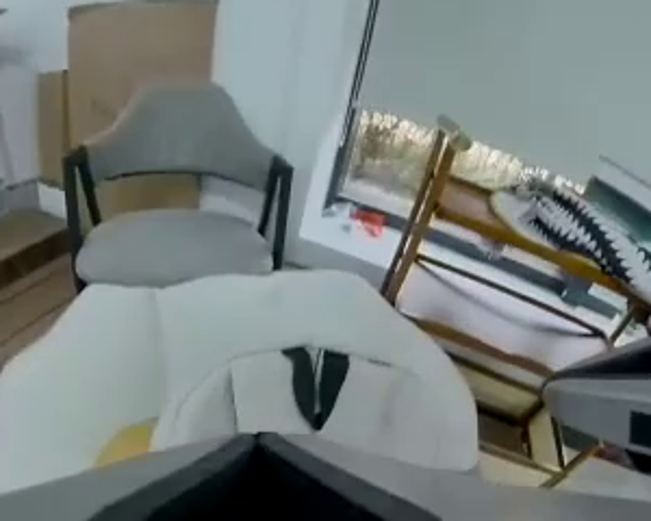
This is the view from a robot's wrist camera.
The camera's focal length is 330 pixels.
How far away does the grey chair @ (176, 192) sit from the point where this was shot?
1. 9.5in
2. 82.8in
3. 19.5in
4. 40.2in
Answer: 4. 40.2in
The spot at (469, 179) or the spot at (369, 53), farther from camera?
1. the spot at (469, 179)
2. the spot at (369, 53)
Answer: 1. the spot at (469, 179)
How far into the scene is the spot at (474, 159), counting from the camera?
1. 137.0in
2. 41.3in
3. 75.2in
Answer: 2. 41.3in
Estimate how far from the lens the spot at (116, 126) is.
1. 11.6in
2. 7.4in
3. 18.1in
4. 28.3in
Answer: 4. 28.3in
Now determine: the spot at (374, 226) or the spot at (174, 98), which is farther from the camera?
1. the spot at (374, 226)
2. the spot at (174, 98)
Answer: 1. the spot at (374, 226)
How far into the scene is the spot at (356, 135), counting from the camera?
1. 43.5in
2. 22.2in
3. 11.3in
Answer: 1. 43.5in
